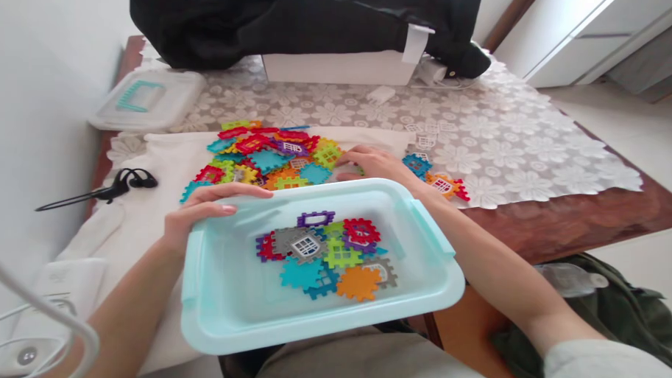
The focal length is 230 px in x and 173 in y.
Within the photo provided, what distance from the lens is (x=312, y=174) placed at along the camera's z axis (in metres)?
0.405

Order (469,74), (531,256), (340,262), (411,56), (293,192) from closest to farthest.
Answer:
(293,192) → (340,262) → (531,256) → (411,56) → (469,74)

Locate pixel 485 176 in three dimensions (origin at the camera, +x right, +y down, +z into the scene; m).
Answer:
(0.282, -0.032, 0.457)

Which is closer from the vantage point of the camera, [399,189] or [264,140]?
[399,189]

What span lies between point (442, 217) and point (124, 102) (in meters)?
0.664

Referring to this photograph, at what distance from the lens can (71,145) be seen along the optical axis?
0.417 m

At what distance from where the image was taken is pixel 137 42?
61.8cm

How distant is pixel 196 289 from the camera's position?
19.0 centimetres

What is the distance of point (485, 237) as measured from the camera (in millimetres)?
310

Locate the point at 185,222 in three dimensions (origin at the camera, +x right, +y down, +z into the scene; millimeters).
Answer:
(-152, 45, 225)

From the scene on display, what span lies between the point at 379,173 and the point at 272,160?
176mm

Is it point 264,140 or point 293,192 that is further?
point 264,140

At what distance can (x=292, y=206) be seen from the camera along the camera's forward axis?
0.292m

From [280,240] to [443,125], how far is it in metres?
0.465

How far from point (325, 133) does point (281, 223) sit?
0.821 feet

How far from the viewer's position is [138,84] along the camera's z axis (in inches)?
19.56

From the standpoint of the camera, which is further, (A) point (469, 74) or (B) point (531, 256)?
(A) point (469, 74)

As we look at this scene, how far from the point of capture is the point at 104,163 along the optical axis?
0.407m

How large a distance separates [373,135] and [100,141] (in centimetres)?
54.0

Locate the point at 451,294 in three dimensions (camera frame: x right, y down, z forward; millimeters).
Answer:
(96, 117, 199)

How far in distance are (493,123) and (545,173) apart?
0.577 feet

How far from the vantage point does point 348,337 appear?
0.439m

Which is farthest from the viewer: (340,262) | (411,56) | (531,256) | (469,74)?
(469,74)
